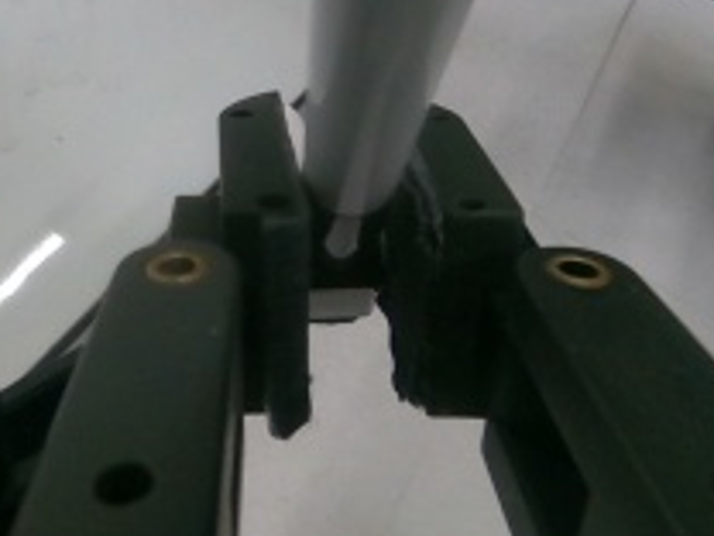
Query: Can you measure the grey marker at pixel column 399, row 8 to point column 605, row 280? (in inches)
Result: The grey marker at pixel column 399, row 8 and point column 605, row 280 are 1.5 inches apart.
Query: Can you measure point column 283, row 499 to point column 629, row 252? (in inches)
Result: Point column 283, row 499 and point column 629, row 252 are 6.8 inches apart.
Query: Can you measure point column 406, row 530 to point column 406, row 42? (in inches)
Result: Point column 406, row 530 and point column 406, row 42 are 6.3 inches apart.
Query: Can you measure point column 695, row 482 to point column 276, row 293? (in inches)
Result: Point column 695, row 482 and point column 276, row 293 are 1.8 inches apart.
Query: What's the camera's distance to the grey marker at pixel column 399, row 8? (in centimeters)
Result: Looking through the camera, the grey marker at pixel column 399, row 8 is about 6.1 centimeters away.
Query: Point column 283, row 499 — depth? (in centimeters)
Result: Point column 283, row 499 sits 19.4 centimeters from the camera.
